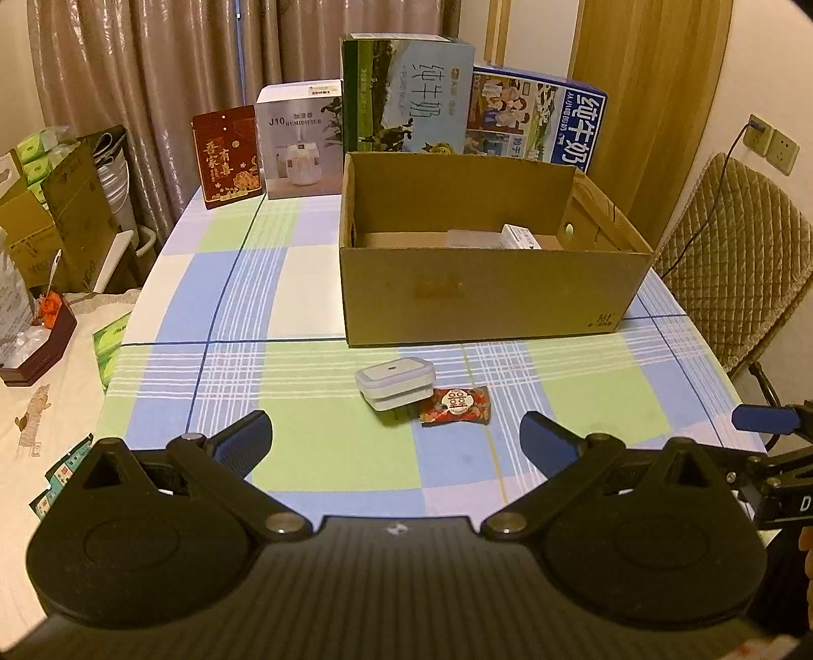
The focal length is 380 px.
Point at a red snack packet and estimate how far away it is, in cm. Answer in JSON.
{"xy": [456, 404], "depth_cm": 33.9}
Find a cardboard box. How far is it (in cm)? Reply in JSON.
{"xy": [407, 287], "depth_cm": 34.1}
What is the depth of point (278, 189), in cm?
58.6
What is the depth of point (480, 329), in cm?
39.5
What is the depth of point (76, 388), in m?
0.600
